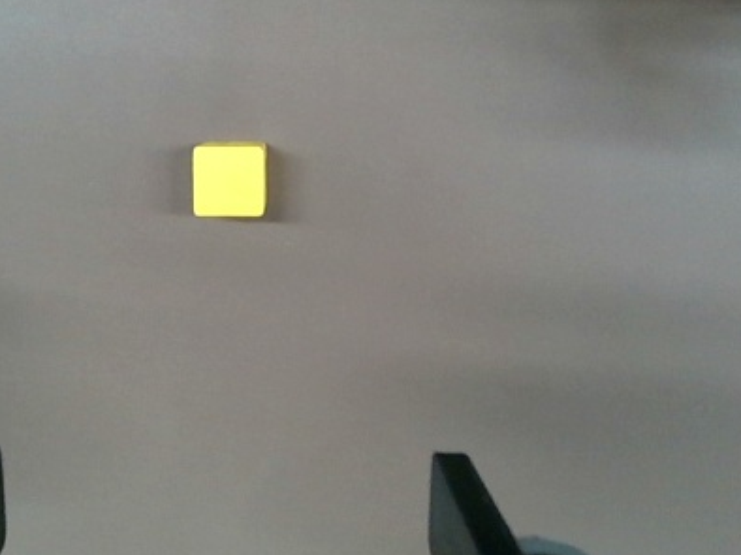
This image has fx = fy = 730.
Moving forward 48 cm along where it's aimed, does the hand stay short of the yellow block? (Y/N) N.
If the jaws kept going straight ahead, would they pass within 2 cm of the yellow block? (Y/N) N.
